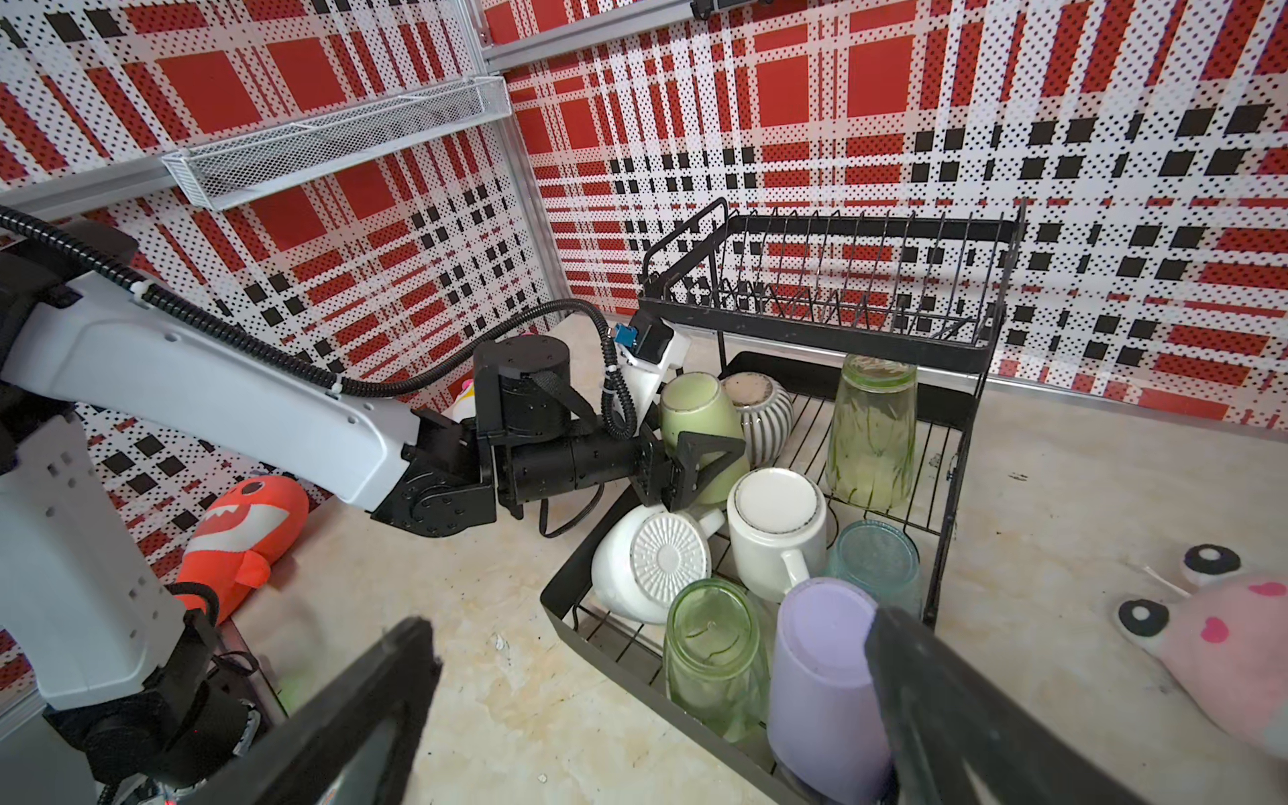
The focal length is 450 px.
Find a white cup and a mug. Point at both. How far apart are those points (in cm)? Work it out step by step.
White cup: at (775, 498), depth ~ 39.0 cm
Mug: at (695, 400), depth ~ 40.5 cm
Gap in the image plane ~ 10.4 cm
Depth gap = 40.5 - 39.0 = 1.5 cm
Distance = sqrt(gap in the image plane**2 + depth gap**2) = sqrt(10.4**2 + 1.5**2) = 10.5 cm
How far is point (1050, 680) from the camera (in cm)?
34.5
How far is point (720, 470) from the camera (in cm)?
41.7
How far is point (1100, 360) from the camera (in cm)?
55.8
